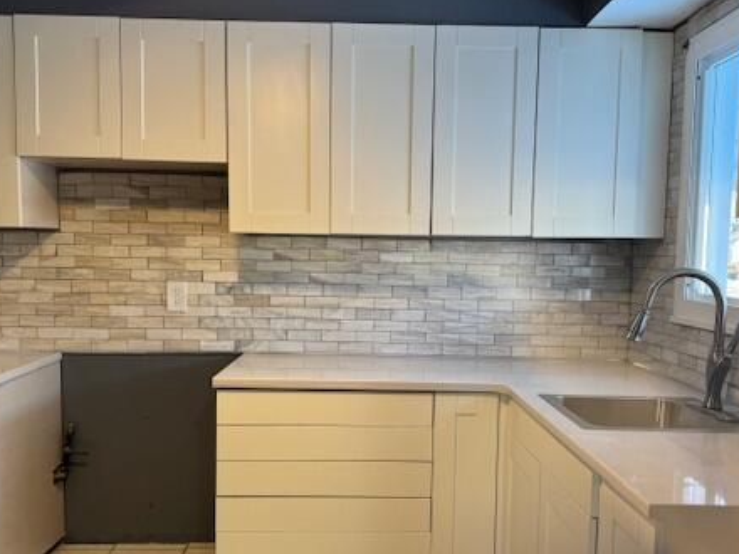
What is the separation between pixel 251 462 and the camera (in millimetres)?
2440

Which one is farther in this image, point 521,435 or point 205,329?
point 205,329

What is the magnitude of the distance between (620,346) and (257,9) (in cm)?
198

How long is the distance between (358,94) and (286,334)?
103cm

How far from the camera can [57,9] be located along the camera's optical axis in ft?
8.85

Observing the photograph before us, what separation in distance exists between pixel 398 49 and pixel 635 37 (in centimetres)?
88

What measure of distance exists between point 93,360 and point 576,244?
208 centimetres

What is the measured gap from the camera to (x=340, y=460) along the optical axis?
8.01 ft

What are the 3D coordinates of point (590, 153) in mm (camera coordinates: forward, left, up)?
(2700, -827, 459)

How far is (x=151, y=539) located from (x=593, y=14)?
2728mm

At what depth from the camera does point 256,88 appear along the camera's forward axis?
2670 millimetres

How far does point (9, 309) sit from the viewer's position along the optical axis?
9.89ft

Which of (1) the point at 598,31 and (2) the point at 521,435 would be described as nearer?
(2) the point at 521,435

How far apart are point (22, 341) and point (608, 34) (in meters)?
2.64

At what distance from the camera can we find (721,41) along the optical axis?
2.34 m

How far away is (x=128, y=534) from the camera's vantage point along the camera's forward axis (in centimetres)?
302

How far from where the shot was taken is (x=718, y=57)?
7.90 feet

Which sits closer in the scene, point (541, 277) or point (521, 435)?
point (521, 435)

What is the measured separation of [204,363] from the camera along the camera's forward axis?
9.88 ft

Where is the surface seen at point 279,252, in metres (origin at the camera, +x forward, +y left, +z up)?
(3.02, 0.38, 0.10)

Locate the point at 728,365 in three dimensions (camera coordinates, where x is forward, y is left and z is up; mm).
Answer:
(1986, -1005, -248)
